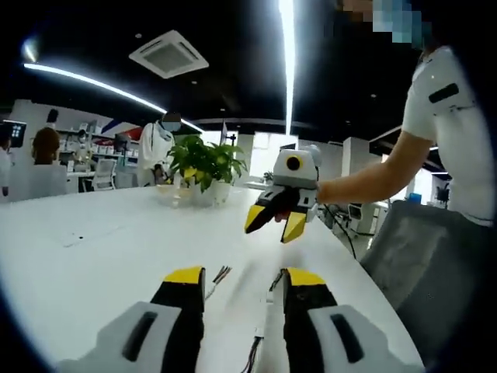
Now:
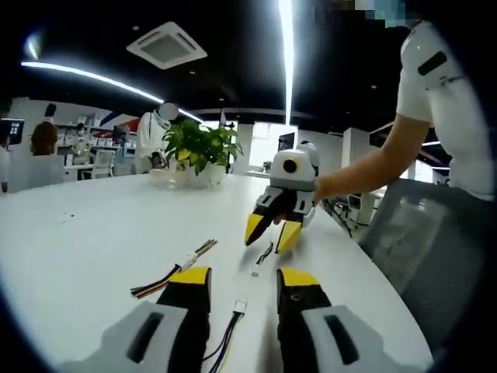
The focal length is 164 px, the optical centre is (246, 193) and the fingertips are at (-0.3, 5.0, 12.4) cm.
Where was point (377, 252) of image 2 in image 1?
[376, 272]
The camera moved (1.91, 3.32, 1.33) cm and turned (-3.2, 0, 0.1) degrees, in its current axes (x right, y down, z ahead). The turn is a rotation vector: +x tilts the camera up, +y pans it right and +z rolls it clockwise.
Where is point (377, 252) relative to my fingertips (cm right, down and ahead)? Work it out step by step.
Match in image 1: (376, 272)
Lens distortion: too large to triangulate
Depth ≈ 21.6 cm
Right of the camera ≈ 24.2 cm
Down from the camera ≈ 11.0 cm
From the fingertips = (right, down, depth) − fingertips = (24.2, 11.0, 21.6) − (-0.3, 5.0, 12.4) = (24.5, 6.0, 9.2) cm
Is that point where the fingertips would close? no
